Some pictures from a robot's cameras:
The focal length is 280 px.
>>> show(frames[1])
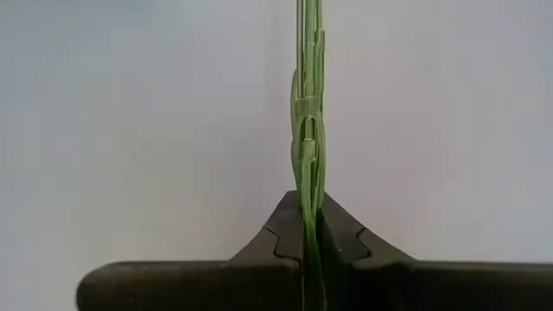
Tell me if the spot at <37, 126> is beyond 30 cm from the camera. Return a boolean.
false
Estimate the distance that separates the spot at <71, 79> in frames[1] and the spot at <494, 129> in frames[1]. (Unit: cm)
~25.7 cm
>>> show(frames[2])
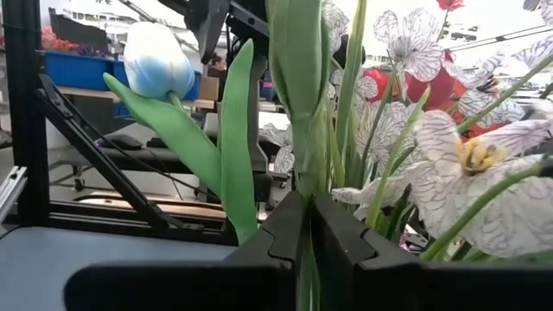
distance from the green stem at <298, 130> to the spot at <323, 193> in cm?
~2.8 cm
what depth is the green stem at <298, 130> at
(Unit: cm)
~11.3 cm
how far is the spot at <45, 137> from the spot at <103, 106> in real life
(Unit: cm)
~232.7 cm
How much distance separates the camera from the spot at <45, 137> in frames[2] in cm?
~46.3 cm
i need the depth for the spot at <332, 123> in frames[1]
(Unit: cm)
~16.8 cm
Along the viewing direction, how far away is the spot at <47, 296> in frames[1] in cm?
~16.6 cm
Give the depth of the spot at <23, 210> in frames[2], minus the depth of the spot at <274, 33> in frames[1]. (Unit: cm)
31.1 cm
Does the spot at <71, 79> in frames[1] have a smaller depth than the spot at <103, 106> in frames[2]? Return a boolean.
true
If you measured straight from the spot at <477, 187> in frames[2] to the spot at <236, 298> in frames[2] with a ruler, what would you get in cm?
~11.8 cm
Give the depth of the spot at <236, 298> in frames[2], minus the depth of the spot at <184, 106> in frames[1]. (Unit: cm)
-12.6 cm
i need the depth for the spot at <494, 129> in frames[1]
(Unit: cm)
~17.6 cm
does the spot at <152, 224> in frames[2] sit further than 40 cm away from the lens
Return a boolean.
true
